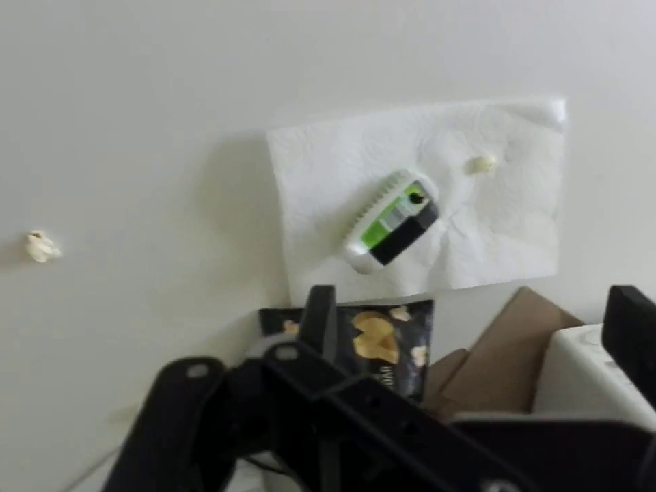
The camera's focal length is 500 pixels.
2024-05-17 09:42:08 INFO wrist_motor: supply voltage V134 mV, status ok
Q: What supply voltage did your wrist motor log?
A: V134 mV
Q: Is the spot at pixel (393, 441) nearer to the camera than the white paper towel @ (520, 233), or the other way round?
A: That would be the spot at pixel (393, 441).
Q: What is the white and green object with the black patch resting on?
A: A white paper towel
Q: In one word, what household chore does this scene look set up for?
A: Cleaning
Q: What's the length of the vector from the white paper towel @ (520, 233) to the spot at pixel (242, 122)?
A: 0.282 m or so.
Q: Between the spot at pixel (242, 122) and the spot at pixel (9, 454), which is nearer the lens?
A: The spot at pixel (242, 122) is closest.
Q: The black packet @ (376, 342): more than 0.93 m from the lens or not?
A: No.
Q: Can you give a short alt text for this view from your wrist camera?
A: Tabletop with scattered items, seen past a gripper
